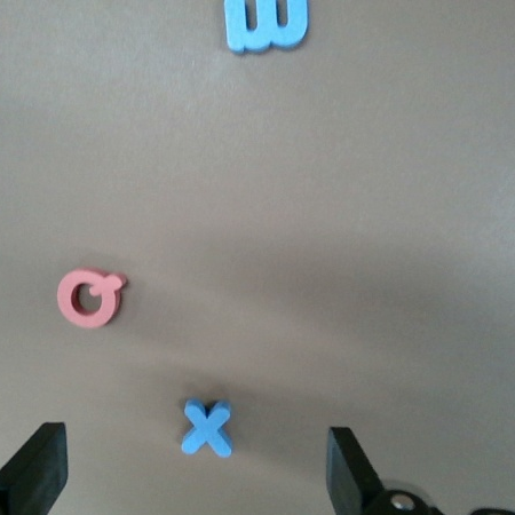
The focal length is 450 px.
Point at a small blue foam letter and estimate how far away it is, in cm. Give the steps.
Location: (269, 33)
Edge pixels: (227, 26), (307, 26)
Span in pixels = 307 − 227 = 80 px
Actual span ≈ 3.6 cm
Distance from the camera = focal length × actual span ÷ span in pixels = 450 × 3.6 ÷ 80 = 20.2 cm
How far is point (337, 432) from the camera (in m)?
0.143
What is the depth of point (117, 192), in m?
0.230
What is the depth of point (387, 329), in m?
0.234
